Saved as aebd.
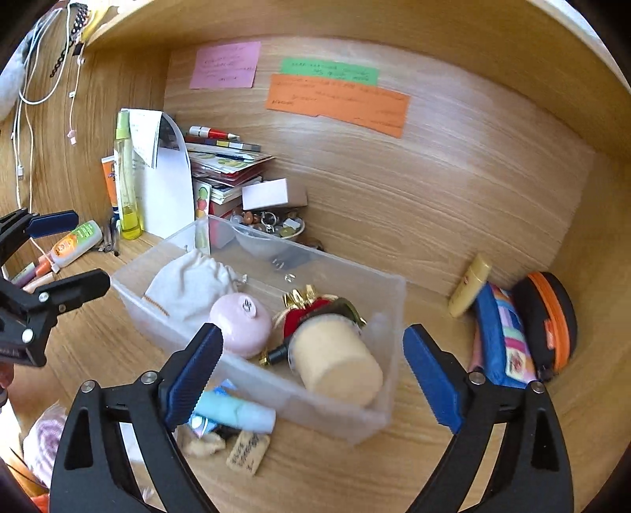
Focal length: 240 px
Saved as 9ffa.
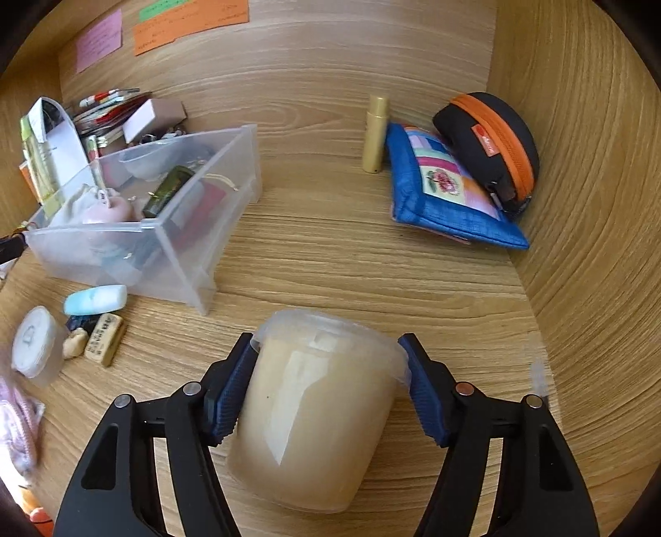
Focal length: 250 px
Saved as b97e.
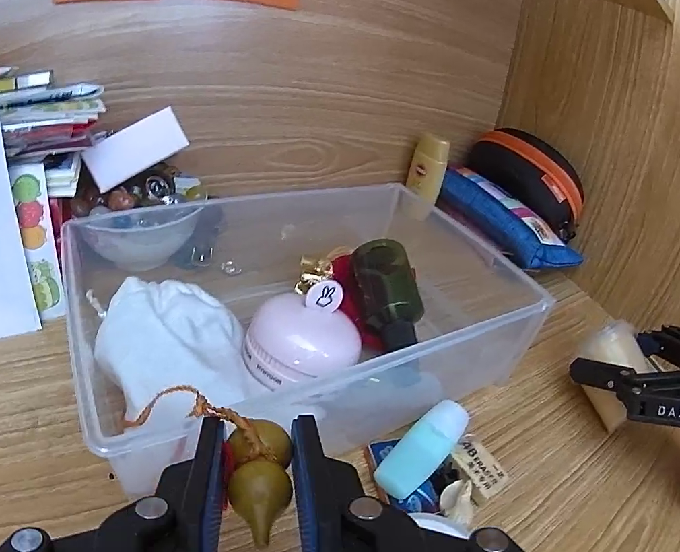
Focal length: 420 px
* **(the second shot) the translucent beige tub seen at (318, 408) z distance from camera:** 7.2 centimetres.
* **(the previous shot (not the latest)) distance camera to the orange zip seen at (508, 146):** 14.3 centimetres.
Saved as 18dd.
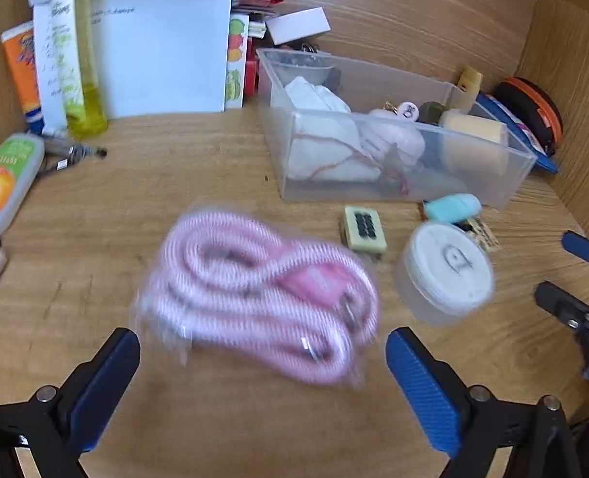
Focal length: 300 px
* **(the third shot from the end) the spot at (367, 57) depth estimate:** 22.6 centimetres.
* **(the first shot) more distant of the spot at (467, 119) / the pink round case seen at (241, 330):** The spot at (467, 119).
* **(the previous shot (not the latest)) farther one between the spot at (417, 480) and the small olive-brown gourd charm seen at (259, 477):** The spot at (417, 480).
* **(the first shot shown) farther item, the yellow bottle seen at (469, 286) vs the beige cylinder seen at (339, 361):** The yellow bottle.
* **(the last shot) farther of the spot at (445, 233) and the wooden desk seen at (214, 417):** The spot at (445, 233).
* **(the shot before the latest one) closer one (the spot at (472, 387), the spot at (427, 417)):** The spot at (427, 417).
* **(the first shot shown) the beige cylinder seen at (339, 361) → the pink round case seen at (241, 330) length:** 9.4 centimetres.
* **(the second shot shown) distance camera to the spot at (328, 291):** 17.6 centimetres.
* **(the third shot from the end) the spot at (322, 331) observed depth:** 8.2 centimetres.
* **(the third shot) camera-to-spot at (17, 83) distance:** 19.2 centimetres.
